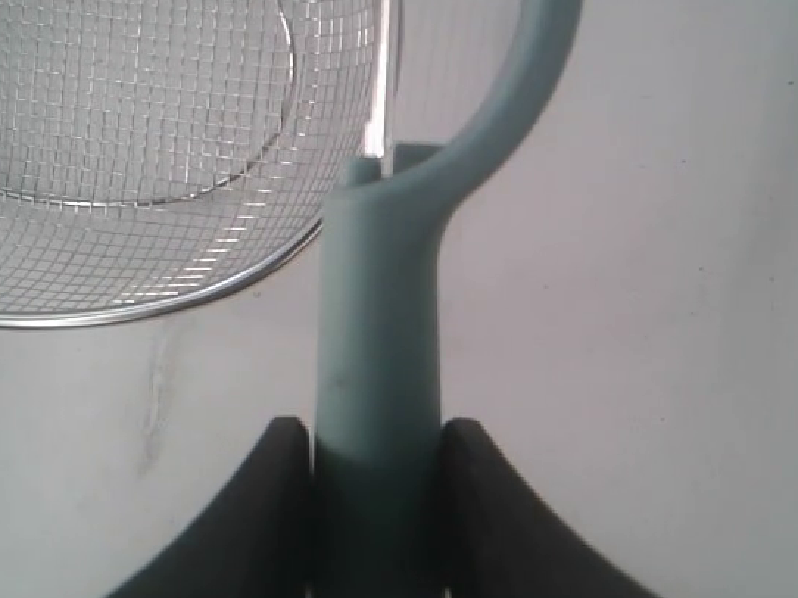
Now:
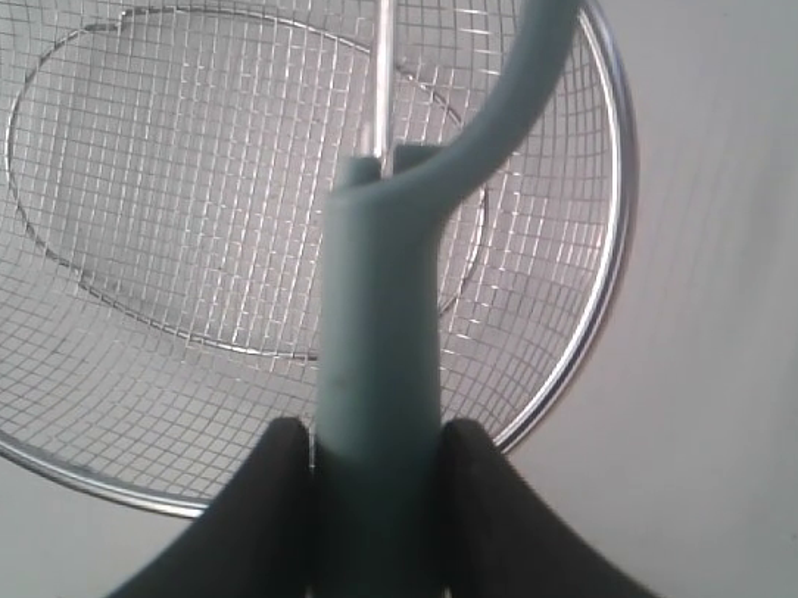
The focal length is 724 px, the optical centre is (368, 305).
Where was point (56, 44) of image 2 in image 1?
out of view
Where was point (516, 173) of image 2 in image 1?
[312, 21]
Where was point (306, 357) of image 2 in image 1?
[150, 202]
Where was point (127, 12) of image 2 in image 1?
out of view
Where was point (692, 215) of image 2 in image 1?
[449, 47]
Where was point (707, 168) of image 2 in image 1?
[456, 8]
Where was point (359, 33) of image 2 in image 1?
out of view
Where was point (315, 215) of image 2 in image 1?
[144, 74]
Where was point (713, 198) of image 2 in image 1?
[462, 32]
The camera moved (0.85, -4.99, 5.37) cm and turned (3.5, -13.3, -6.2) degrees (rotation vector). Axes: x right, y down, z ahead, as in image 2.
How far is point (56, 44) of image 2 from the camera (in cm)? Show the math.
In image 1: out of view, so can't triangulate
Depth ≈ 31.2 cm
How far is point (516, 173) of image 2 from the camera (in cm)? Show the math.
In image 1: (312, 21)
Lens distortion: small
Without the rotation = (312, 21) rotated by (-3.5, 13.3, 6.2) degrees = (509, 72)
Disparity in y = 72 − 173 = -101 px
Pixels from centre = 72 − 305 = -233 px
Depth = (focal length × move down − pixels from centre × move ahead) / disparity = (724 × (-4.99) − (-233) × 5.37) / (-101) = (-3612.76 − (-1251.21)) / (-101) = -2361.55 / (-101) = 23.4 cm
